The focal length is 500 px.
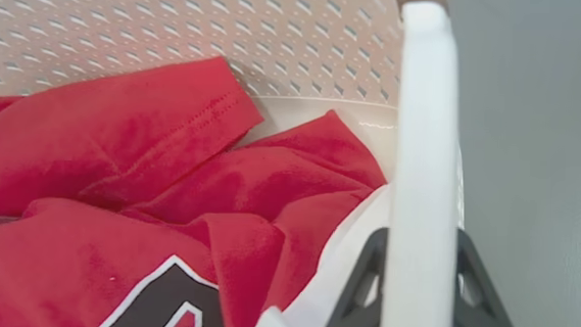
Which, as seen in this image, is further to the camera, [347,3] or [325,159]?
[325,159]

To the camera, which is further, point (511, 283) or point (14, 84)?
point (14, 84)

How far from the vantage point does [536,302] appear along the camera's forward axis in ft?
0.643

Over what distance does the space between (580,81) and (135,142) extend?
0.201 meters

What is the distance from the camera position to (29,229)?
0.690 ft

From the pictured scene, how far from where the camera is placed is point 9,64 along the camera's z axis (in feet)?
0.841

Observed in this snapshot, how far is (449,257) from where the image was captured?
7.6cm

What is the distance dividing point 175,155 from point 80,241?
0.055 metres

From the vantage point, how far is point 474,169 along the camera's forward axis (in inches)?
8.71

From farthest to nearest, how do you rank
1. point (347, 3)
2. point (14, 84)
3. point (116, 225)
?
point (14, 84), point (116, 225), point (347, 3)

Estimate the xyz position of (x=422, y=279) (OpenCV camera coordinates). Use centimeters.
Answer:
(2.0, 1.8, 7.5)

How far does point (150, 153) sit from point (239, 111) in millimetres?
43

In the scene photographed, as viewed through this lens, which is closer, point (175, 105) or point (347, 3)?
point (347, 3)

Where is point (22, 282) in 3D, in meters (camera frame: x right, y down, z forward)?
(-0.097, 0.044, 0.204)

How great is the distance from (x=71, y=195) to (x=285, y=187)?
0.093 m

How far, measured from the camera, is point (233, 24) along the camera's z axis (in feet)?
0.693

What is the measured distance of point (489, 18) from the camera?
0.773ft

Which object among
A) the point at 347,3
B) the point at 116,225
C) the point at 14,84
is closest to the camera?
the point at 347,3

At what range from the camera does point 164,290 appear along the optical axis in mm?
209

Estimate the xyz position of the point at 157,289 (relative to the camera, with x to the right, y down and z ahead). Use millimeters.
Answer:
(-51, 50, 208)

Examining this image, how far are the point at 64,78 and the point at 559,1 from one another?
0.772 feet

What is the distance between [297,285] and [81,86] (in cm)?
14.0

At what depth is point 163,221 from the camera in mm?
235
